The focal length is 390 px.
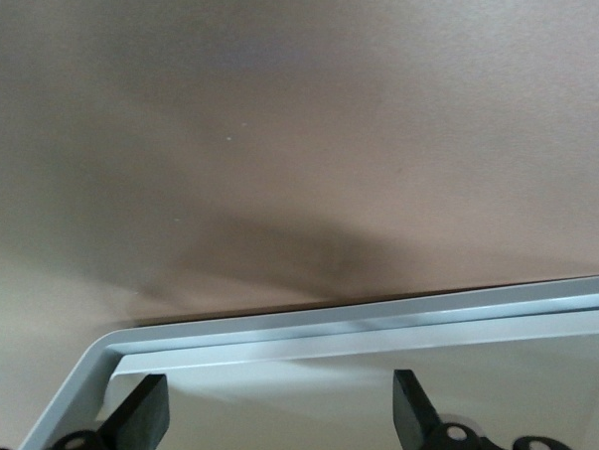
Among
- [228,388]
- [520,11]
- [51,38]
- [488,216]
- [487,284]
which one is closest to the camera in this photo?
[520,11]

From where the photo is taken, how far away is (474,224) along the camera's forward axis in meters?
0.16

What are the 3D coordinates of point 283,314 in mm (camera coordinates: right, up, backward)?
(-8, -47, -201)

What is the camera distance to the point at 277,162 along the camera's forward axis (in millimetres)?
156

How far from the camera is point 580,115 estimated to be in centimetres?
13.2

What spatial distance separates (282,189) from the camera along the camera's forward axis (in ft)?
0.54

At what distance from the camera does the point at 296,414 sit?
8.39 inches

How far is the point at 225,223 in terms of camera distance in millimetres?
177

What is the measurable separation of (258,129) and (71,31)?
0.07 meters

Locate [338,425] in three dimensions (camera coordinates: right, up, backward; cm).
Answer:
(2.2, -11.5, -21.6)

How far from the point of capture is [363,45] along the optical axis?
0.13 meters

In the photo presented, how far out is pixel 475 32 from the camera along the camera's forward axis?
122 mm

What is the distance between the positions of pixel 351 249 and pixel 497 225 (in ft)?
0.21

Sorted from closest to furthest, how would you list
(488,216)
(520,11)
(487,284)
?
(520,11) < (488,216) < (487,284)

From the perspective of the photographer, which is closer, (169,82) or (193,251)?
(169,82)

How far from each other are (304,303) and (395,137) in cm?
10.0

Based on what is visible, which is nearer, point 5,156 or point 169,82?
point 169,82

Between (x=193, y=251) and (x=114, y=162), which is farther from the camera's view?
(x=193, y=251)

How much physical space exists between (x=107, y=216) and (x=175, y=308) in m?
0.06

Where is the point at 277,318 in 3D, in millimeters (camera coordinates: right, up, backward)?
(-11, -48, -199)

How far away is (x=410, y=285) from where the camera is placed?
187 millimetres

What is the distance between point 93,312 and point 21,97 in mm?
125

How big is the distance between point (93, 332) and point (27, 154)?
12.0 cm
